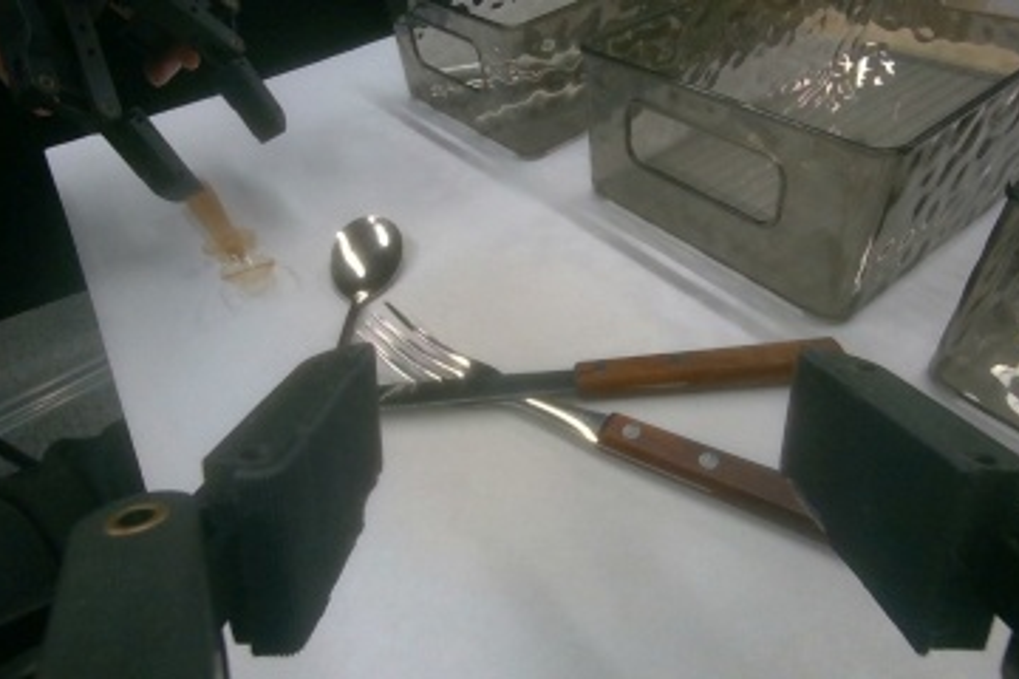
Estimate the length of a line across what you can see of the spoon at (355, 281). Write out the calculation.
Physical size ≈ 2.6 cm
Edge pixels: (335, 281), (389, 281)
Size in the image = 389 − 335 = 54 px
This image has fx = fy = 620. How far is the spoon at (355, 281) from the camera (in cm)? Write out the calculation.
Depth = focal length × physical size / size in the image = 620 × 2.6 / 54 = 29.9 cm
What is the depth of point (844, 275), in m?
0.227
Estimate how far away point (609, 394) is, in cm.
22.7
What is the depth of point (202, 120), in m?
0.460
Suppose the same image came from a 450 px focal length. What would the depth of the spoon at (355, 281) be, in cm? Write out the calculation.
Depth = focal length × physical size / size in the image = 450 × 2.6 / 54 = 21.7 cm
